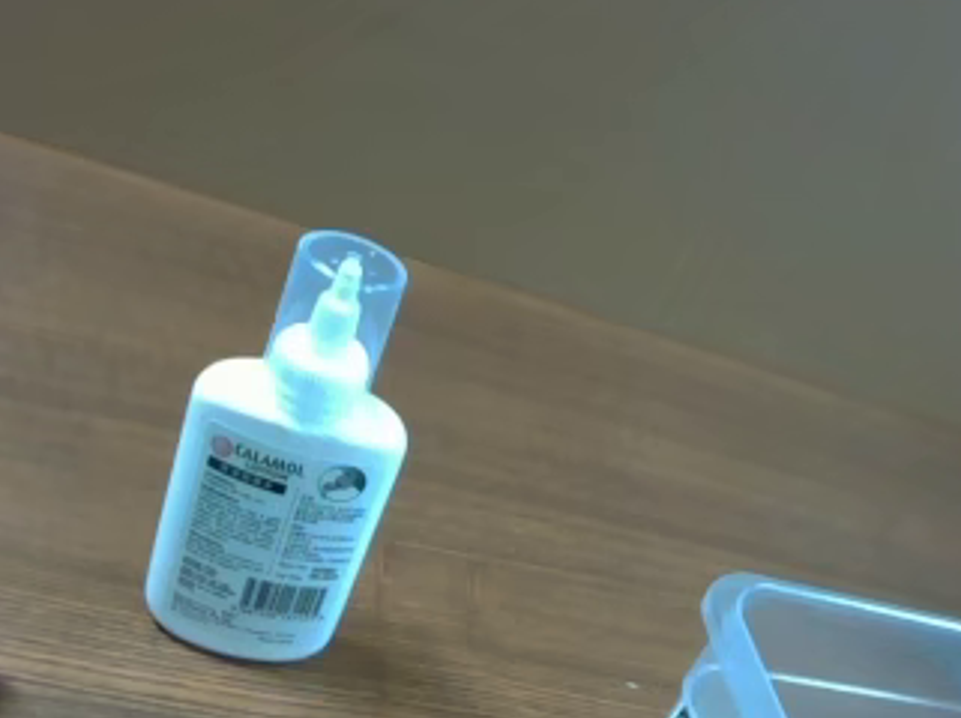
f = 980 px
(1) need width of the small white bottle located at [291, 450]
A: 4.1 centimeters B: 1.9 centimeters C: 6.1 centimeters D: 2.8 centimeters
Solution: C
(2) Depth of the small white bottle located at [291, 450] from the viewer?
A: 26.4 centimeters B: 42.5 centimeters
Solution: A
